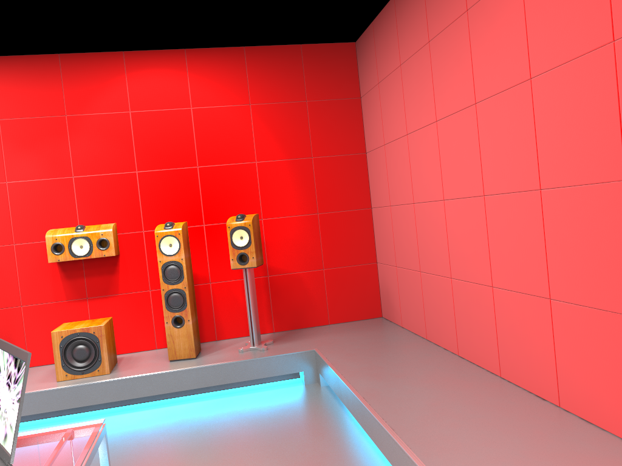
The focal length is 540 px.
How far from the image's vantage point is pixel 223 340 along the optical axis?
182 inches

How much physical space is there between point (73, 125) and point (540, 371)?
3.85 meters

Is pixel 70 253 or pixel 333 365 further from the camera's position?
pixel 70 253

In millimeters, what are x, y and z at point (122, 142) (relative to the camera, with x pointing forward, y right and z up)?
(4456, -1560, 751)

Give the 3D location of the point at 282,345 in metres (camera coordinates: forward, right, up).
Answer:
(4.22, -0.22, -0.88)

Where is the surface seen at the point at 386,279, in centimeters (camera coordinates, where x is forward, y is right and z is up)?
(470, 65, -41)

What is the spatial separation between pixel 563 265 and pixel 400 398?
41.7 inches

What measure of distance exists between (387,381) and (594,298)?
4.26 feet

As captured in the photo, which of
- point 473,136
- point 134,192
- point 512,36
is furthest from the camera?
point 134,192

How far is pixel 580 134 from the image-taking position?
2.14 m

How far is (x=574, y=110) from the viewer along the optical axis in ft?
7.10

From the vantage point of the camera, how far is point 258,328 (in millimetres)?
4246

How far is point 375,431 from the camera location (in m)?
2.60

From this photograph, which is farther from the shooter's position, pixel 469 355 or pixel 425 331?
pixel 425 331

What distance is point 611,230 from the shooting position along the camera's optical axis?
203 cm

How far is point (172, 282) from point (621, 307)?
298cm

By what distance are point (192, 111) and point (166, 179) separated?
62cm

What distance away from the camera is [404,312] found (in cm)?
433

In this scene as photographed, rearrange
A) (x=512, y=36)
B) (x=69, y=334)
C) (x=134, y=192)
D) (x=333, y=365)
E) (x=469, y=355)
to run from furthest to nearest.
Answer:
(x=134, y=192) → (x=69, y=334) → (x=333, y=365) → (x=469, y=355) → (x=512, y=36)

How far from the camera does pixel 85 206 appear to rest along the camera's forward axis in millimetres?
4405

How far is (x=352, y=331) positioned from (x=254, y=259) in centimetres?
105

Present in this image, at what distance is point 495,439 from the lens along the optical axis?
2205 millimetres

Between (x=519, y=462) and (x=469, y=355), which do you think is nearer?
(x=519, y=462)
